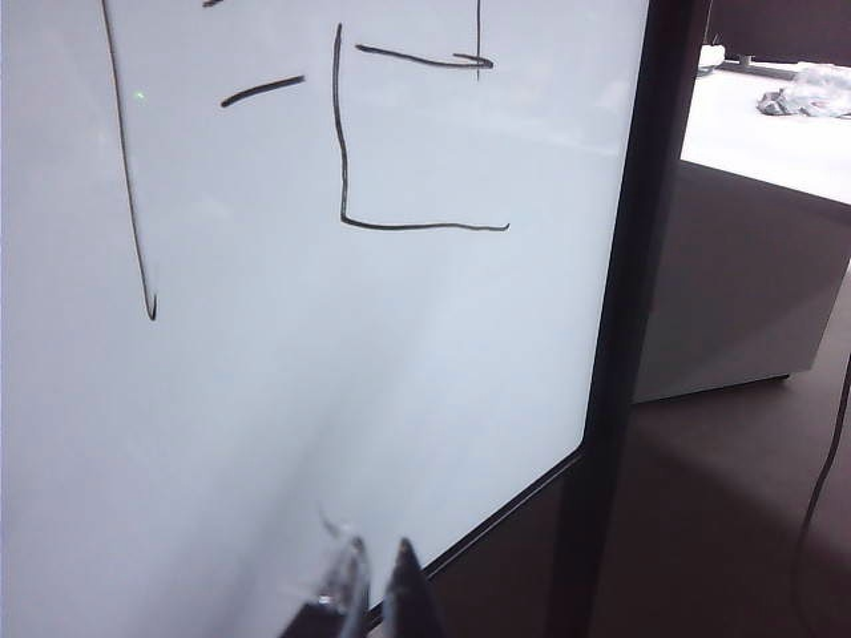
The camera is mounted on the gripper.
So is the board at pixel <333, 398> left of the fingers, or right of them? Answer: left
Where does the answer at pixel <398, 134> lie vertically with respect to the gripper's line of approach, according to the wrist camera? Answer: 1.1 inches up
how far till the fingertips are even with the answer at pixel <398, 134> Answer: about 7.0 inches
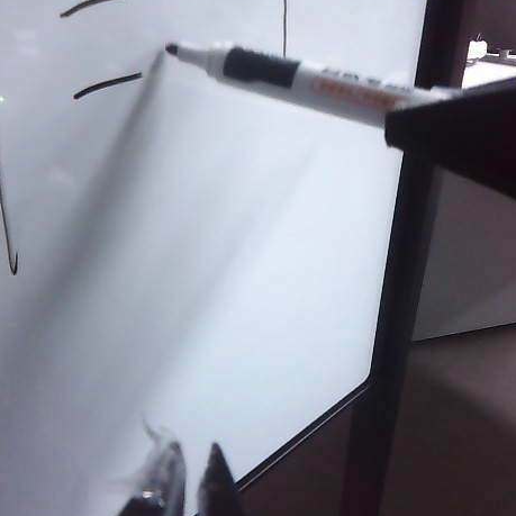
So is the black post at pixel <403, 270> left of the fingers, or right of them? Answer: right
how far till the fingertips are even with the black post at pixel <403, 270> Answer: about 11.7 inches
